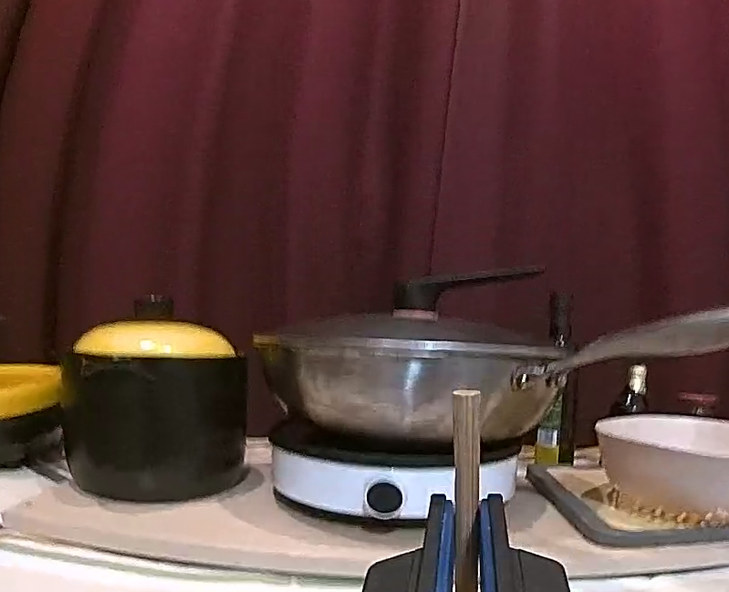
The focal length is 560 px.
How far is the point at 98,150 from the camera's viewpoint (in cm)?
87.6

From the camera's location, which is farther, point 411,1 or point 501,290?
point 411,1

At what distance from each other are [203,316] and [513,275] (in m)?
0.543

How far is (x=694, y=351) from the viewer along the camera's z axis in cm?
35.0

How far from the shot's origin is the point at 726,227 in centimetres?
85.5

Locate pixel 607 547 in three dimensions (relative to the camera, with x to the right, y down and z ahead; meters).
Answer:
(0.204, 0.214, 0.414)

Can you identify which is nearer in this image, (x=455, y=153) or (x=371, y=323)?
(x=371, y=323)

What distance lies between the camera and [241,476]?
0.604 metres

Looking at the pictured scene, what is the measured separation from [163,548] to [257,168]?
646mm

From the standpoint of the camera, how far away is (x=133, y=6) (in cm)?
88.6

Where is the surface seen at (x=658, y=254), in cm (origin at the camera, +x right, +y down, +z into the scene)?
(49.4, -8.4, 86.5)

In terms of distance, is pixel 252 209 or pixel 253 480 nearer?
pixel 253 480

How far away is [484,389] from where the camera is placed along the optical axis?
1.453 ft

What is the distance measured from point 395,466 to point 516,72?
71.6 centimetres

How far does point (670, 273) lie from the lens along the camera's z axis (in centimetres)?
85.5

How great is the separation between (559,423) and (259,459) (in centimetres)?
41.3

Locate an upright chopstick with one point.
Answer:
(463, 589)

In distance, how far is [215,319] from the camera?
914 millimetres
